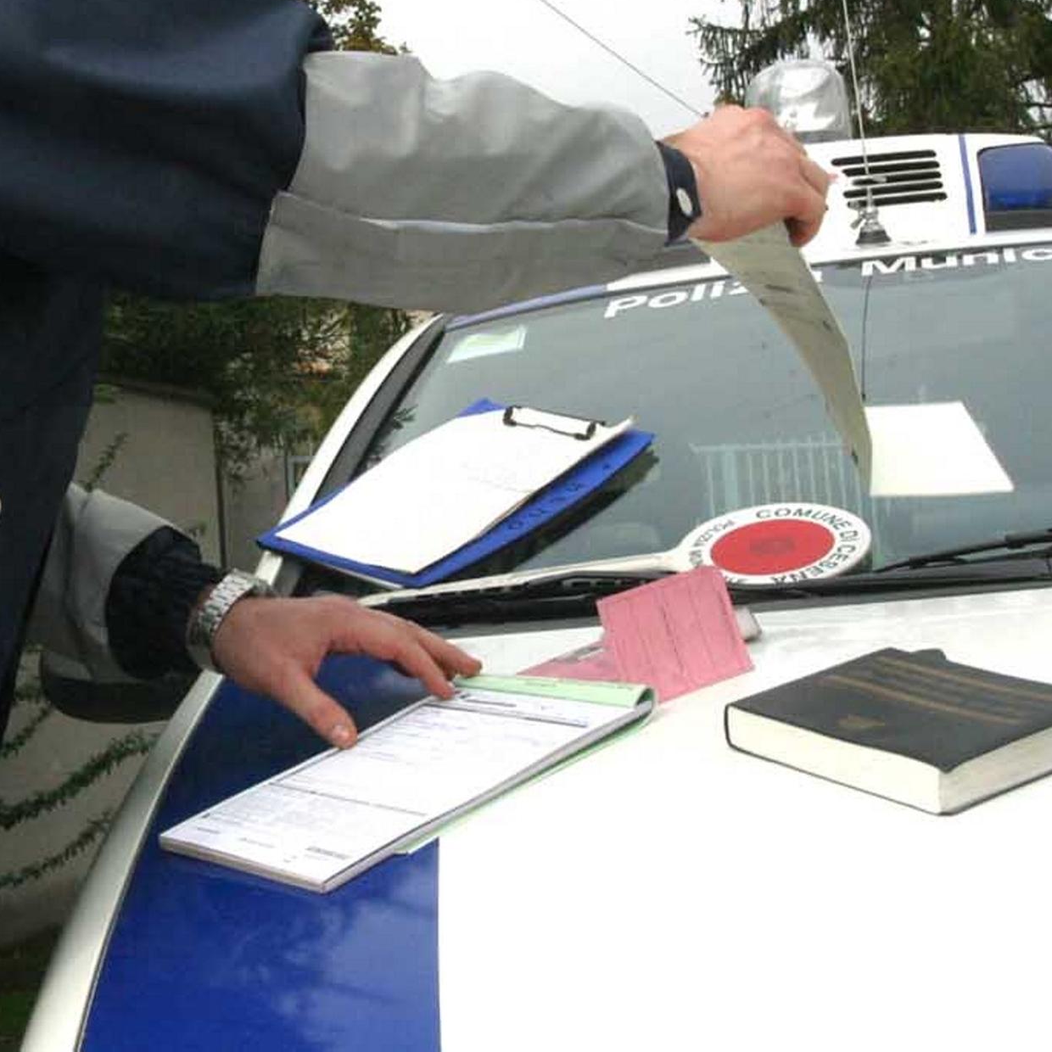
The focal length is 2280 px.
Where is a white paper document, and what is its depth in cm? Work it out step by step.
Pixel: (403, 777)
Edges: (177, 851), (646, 690)
Span in pixels = √((646 − 177)² + (851 − 690)²) = 496 px
Actual span ≈ 27.7 cm
Distance = focal length × actual span ÷ span in pixels = 2280 × 27.7 ÷ 496 = 127.3 cm
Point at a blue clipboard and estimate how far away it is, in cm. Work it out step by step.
Pixel: (490, 536)
Edges: (255, 540), (646, 449)
Span in pixels = √((646 − 255)² + (540 − 449)²) = 401 px
Actual span ≈ 29.8 cm
Distance = focal length × actual span ÷ span in pixels = 2280 × 29.8 ÷ 401 = 169.4 cm
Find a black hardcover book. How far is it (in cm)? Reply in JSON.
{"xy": [920, 727], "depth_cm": 117.3}
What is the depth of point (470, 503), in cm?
168.1
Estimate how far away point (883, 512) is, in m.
1.60
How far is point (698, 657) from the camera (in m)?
1.39
